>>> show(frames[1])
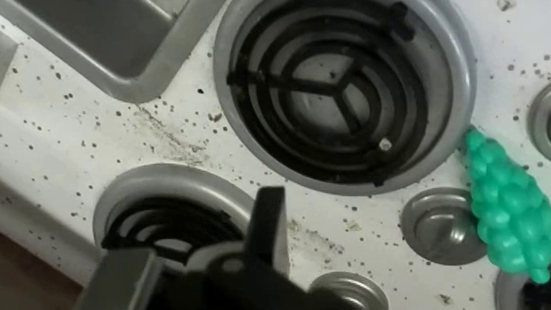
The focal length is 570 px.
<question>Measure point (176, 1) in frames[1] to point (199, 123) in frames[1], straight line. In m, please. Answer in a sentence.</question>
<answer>The vector from point (176, 1) in frames[1] to point (199, 123) in frames[1] has a length of 0.071 m.</answer>
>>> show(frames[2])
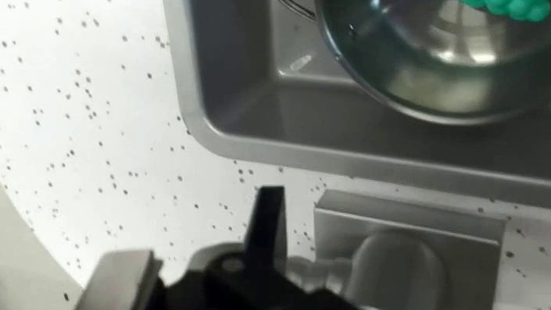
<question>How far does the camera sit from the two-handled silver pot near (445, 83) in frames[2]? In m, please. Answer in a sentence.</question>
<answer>The camera sees the two-handled silver pot near (445, 83) in frames[2] at a depth of 0.252 m.</answer>
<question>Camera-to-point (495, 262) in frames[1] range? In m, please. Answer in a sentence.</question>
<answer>Seen from the camera, point (495, 262) in frames[1] lies at a depth of 0.281 m.</answer>
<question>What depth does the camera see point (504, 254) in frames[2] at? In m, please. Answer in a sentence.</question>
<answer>The z-distance from the camera to point (504, 254) in frames[2] is 0.272 m.</answer>
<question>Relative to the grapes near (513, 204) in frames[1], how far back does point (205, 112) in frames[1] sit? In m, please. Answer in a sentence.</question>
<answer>The extra depth of point (205, 112) in frames[1] over the grapes near (513, 204) in frames[1] is 0.072 m.</answer>
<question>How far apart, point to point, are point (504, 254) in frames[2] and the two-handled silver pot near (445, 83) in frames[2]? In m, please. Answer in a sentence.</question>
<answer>The Euclidean distance from point (504, 254) in frames[2] to the two-handled silver pot near (445, 83) in frames[2] measures 0.091 m.</answer>
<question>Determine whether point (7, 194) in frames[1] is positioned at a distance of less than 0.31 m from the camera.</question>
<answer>no</answer>
